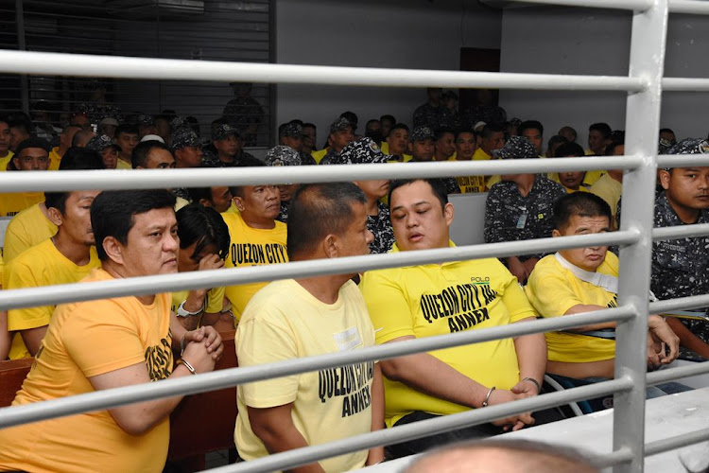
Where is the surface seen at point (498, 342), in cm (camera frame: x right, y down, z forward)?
(51, 37, 266)

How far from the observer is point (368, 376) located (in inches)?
87.6

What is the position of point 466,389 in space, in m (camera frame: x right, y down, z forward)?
(0.36, 0.49, 2.44)

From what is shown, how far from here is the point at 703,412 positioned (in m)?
1.74

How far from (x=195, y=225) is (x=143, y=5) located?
8.42 m

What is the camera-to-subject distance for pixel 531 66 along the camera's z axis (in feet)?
40.2

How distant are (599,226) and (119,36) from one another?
10009mm

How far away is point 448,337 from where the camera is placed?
125 cm

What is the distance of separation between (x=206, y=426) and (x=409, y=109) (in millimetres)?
10168

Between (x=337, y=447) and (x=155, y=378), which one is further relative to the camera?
(x=155, y=378)

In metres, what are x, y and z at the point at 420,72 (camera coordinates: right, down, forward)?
(0.10, -0.26, 1.18)

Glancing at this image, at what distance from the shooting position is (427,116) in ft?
38.3

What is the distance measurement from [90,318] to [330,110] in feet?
32.3

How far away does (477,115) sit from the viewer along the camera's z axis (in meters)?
11.8

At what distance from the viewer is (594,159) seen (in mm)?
1341

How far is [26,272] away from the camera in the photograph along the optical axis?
9.85 ft

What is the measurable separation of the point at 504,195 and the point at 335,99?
6348mm

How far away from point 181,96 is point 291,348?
9.21 meters

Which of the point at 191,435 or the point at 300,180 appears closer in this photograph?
the point at 300,180

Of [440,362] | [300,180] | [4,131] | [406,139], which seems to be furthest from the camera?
[406,139]

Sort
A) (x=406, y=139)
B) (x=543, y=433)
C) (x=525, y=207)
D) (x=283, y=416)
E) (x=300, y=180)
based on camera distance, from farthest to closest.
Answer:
(x=406, y=139) > (x=525, y=207) > (x=283, y=416) > (x=543, y=433) > (x=300, y=180)

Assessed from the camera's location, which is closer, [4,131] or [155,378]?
[155,378]

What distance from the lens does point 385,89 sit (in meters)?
11.8
